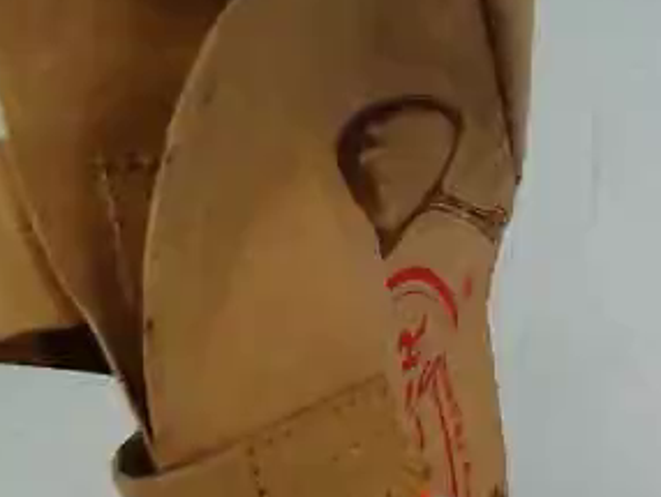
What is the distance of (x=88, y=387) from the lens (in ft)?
2.06

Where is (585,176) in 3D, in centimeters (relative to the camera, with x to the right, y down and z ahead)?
(30.0, -8.3, 66.6)

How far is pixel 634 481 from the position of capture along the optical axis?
1.899ft

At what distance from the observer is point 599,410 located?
0.60m

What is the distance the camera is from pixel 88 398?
2.033 feet

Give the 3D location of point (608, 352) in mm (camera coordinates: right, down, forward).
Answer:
(326, 117, 616)

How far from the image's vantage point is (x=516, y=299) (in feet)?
2.08

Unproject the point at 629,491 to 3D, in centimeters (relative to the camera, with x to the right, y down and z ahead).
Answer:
(35.1, 27.8, 57.6)

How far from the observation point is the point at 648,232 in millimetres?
648

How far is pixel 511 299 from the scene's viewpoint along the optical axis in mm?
634

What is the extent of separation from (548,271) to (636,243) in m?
0.11

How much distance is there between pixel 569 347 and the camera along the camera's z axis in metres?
0.62

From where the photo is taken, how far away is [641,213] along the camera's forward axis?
65.4 cm
